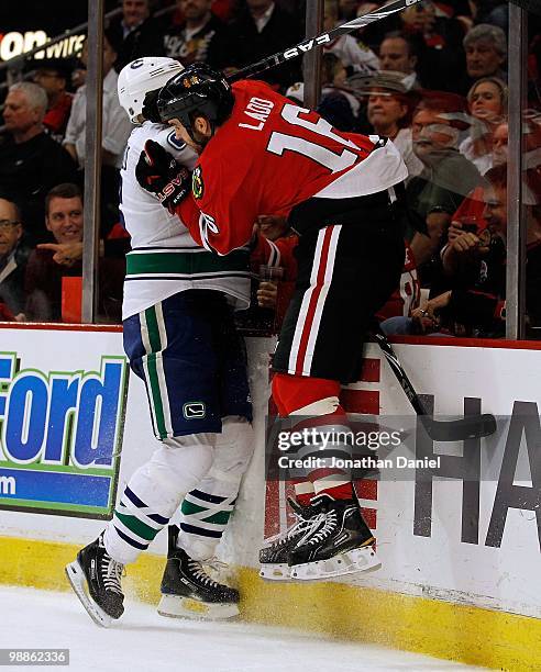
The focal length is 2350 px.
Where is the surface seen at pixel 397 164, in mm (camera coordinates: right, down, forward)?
(294, -399, 5441)

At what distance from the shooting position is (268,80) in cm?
779

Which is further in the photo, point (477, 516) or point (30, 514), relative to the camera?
point (30, 514)

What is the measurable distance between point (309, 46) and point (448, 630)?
151 centimetres

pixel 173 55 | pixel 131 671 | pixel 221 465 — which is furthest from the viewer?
pixel 173 55

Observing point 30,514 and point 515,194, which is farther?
point 30,514

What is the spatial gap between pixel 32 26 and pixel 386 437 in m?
5.96

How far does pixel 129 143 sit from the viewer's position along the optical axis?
19.6 ft

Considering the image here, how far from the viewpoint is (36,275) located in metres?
7.30

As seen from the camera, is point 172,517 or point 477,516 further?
point 172,517

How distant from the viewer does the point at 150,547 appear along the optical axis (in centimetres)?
649

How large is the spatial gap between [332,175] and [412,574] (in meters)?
0.93

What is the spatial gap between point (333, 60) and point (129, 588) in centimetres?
218

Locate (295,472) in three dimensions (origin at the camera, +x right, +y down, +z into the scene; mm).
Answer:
(60, 333, 5719)

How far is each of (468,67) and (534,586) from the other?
8.97ft

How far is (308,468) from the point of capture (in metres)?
5.39

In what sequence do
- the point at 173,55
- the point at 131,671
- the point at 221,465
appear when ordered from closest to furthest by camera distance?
the point at 131,671
the point at 221,465
the point at 173,55

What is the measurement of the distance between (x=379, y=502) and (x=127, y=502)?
700mm

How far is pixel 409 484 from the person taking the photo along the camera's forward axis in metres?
5.39

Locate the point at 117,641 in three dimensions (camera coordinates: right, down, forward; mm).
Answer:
(-362, 723, 5551)

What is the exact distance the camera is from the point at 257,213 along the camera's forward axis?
5391 mm

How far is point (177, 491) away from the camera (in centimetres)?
579

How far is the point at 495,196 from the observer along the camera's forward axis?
18.5ft
